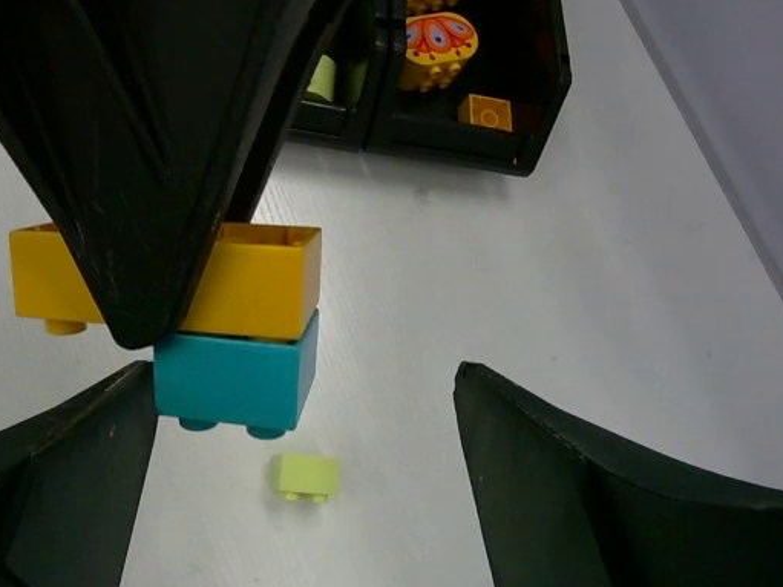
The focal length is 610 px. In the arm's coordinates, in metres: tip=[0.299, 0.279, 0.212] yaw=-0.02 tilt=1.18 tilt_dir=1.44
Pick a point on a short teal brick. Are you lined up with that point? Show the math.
Short teal brick: at (212, 380)
Going straight down, the gripper lands at: (304, 374)
Error right in the image ≈ -0.024 m
Error up in the image ≈ -0.005 m
Image right, in the arm's axes = (cos(yaw), sin(yaw)) = (cos(-0.02), sin(-0.02)) = (1.000, -0.020)
Image up, in the arm's axes = (-sin(yaw), cos(yaw)) = (0.020, 1.000)
Move = error right · image right + error up · image up = -0.024 · (1.000, -0.020) + (-0.005) · (0.020, 1.000) = (-0.024, -0.005) m
Target = tip + move = (0.299, 0.279) + (-0.024, -0.005) = (0.275, 0.274) m
Length of the move = √((-0.024)² + (-0.005)²) = 0.025 m
Lined up (within 0.02 m)? 0.025 ≥ 0.02, so no
